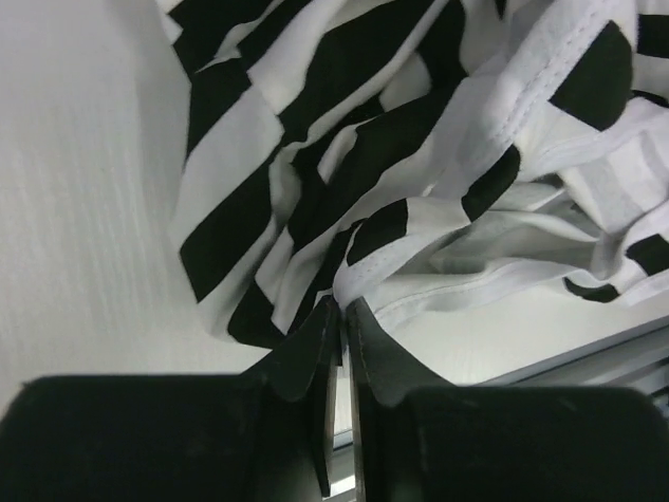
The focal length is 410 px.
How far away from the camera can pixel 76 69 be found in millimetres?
139

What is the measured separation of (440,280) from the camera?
0.16 meters

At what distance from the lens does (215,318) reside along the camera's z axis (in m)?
0.15

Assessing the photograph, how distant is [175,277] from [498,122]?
0.13 meters

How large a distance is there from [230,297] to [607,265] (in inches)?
7.50

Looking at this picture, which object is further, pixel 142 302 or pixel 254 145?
pixel 142 302

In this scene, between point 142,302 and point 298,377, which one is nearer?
point 298,377

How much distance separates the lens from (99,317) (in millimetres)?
160

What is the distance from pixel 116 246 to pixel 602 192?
0.22 meters

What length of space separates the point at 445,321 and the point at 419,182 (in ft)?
0.42

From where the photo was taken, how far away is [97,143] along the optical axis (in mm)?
146

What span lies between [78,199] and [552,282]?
262 mm

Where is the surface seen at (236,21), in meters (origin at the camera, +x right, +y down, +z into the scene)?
(-0.030, -0.071, 0.127)

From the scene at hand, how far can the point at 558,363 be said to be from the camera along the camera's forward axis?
288 millimetres

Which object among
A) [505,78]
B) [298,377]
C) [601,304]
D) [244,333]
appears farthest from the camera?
[601,304]

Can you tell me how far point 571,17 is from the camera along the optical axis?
0.09 meters

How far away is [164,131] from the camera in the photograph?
0.506ft

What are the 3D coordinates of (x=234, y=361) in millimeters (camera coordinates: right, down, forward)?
(-45, 50, 187)

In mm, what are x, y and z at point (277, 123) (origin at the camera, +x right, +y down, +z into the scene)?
(-16, -36, 117)

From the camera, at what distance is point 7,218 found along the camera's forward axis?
0.462 ft

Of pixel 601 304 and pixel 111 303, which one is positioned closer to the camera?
pixel 111 303

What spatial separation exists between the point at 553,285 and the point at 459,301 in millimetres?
136

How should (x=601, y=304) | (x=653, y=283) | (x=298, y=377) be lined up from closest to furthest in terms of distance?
(x=298, y=377), (x=653, y=283), (x=601, y=304)
